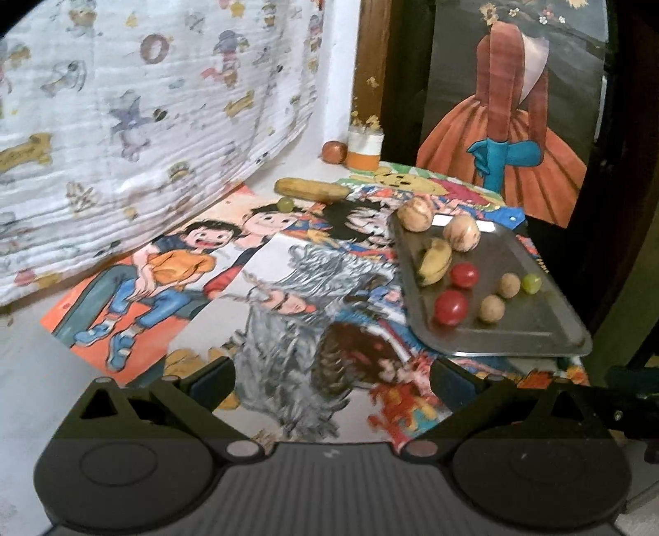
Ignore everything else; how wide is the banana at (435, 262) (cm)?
3.0 cm

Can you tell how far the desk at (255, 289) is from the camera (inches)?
10.9 in

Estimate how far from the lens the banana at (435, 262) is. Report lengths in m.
0.302 m

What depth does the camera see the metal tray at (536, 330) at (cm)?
25.9 cm

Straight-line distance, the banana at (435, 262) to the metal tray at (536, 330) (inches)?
5.1 in

